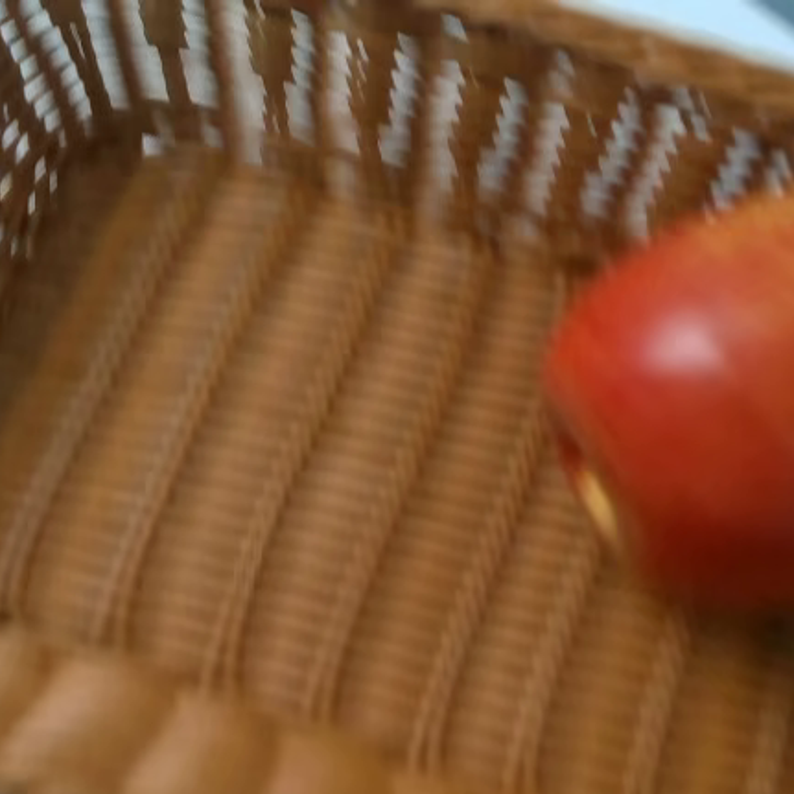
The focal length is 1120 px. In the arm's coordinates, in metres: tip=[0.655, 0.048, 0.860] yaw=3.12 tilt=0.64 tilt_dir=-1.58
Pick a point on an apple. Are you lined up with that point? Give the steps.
Apple: at (767, 395)
Spot straight below the gripper: (378, 724)
Offset right in the picture ≈ 0.072 m
Offset up in the picture ≈ 0.060 m
Picture right, in the arm's axes = (cos(yaw), sin(yaw)) = (cos(3.12), sin(3.12)) = (-1.000, 0.022)
Picture up, in the arm's axes = (-sin(yaw), cos(yaw)) = (-0.022, -1.000)
Move = offset right × picture right + offset up × picture up = 0.072 × (-1.000, 0.022) + 0.060 × (-0.022, -1.000) = (-0.073, -0.058) m
New position = tip + move = (0.655, 0.048) + (-0.073, -0.058) = (0.582, -0.010) m
Distance to move = √((-0.073)² + (-0.058)²) = 0.093 m
Lined up (within 0.02 m)? 0.093 ≥ 0.02, so no
